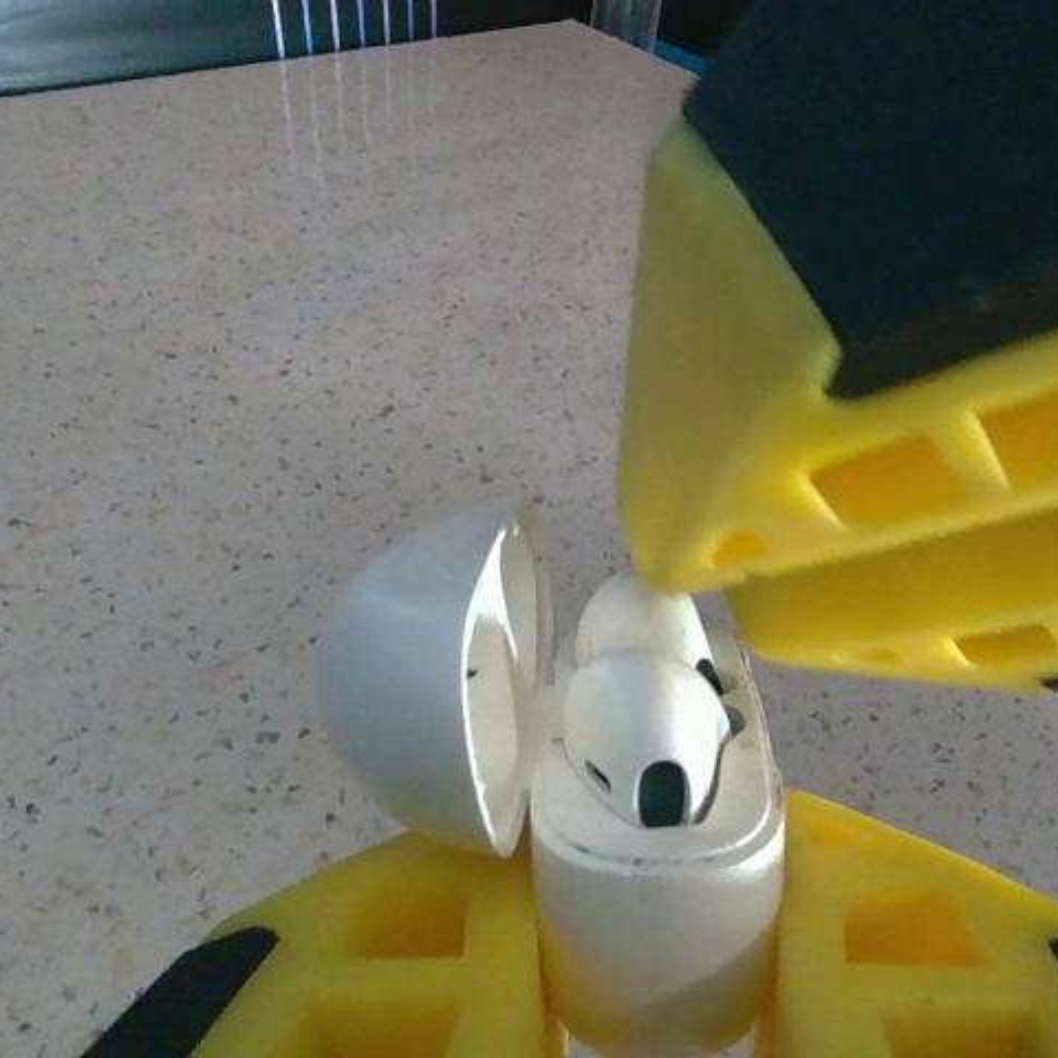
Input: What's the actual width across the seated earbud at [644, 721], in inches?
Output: About 0.5 inches across.
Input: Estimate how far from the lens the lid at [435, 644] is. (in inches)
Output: Maybe 2.4 inches.
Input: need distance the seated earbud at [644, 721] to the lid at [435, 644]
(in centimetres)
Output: The distance is about 1.6 centimetres.
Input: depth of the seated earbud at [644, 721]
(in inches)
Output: About 2.5 inches.
